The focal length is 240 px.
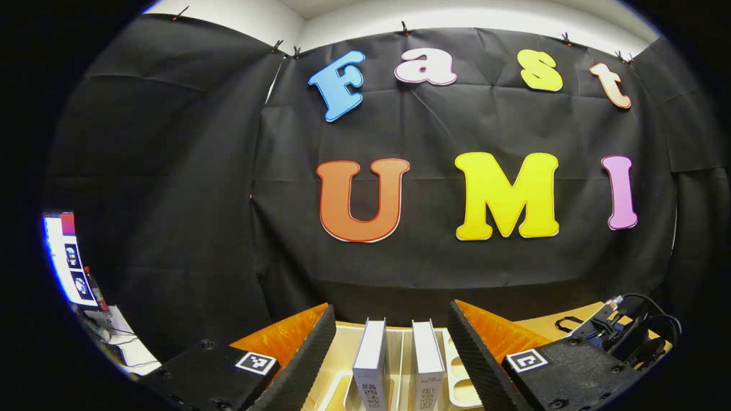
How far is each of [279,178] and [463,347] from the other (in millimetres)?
794

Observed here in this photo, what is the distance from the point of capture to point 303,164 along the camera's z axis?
2.574 feet

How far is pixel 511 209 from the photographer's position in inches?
22.86

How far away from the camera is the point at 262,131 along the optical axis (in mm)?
805

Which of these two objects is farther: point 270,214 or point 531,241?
point 270,214

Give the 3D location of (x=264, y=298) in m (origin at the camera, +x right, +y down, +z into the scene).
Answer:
(-0.398, 0.394, 0.746)

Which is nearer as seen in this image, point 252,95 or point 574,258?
point 574,258

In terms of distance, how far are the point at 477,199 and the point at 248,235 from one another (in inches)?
30.79

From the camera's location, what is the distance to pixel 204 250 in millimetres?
610

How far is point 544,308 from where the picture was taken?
524mm

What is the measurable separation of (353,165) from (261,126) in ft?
1.47

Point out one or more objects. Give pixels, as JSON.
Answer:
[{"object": "cream bookshelf", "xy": [461, 394]}]

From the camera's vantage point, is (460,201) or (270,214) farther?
(270,214)

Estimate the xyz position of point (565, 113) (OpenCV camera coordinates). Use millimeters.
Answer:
(696, -390, 518)

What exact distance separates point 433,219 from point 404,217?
9.0 cm

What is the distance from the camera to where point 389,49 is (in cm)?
76.5

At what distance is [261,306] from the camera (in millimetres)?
732

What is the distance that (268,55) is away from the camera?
819mm
